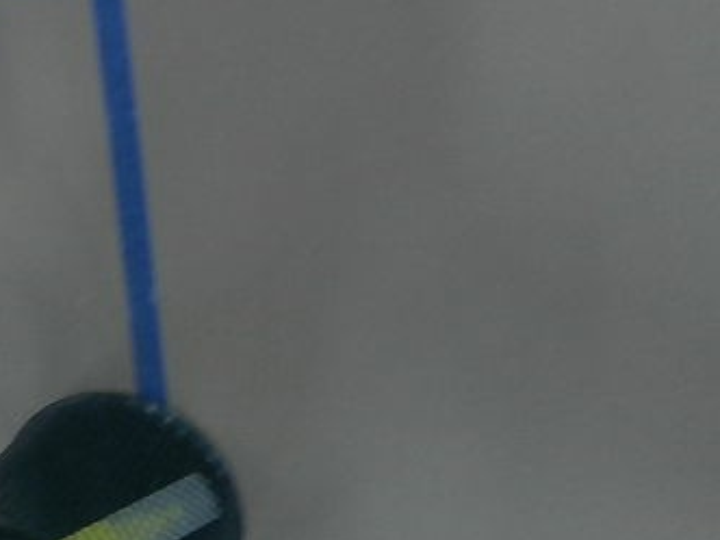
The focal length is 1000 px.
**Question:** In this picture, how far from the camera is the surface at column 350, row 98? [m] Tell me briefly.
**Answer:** It's about 0.277 m away.

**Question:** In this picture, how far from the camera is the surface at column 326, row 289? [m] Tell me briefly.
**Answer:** It's about 0.294 m away.

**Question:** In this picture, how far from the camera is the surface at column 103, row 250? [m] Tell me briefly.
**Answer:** It's about 0.299 m away.

